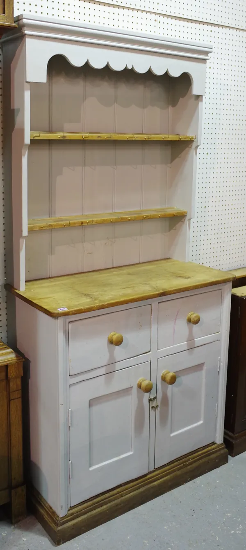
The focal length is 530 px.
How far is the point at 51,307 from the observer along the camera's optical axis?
2045mm

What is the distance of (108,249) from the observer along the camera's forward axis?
271 centimetres

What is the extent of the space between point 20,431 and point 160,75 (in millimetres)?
1731

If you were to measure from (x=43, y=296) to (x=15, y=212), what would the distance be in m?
0.37

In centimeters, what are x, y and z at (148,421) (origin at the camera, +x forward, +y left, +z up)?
(243, -11, -67)

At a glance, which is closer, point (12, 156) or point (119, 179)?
point (12, 156)

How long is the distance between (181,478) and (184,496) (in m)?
0.09

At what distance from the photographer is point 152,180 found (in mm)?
2824

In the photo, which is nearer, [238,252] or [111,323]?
[111,323]

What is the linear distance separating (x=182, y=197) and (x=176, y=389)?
39.6 inches

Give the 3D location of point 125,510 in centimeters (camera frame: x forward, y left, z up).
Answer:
(237, -1, -105)

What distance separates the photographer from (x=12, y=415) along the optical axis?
2.23 m

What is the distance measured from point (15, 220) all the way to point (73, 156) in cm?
46

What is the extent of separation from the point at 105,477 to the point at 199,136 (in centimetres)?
169

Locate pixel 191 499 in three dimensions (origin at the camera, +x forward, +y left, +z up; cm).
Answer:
(248, -32, -105)

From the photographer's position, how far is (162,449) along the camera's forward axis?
2514mm

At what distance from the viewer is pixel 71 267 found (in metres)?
2.59

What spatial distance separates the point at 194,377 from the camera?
260cm

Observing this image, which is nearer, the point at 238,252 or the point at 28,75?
the point at 28,75

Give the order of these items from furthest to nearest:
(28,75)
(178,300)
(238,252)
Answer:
(238,252) > (178,300) > (28,75)

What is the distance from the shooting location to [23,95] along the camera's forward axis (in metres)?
2.05

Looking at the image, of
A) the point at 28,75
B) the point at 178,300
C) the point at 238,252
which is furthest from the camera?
the point at 238,252

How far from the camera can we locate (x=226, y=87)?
10.2ft
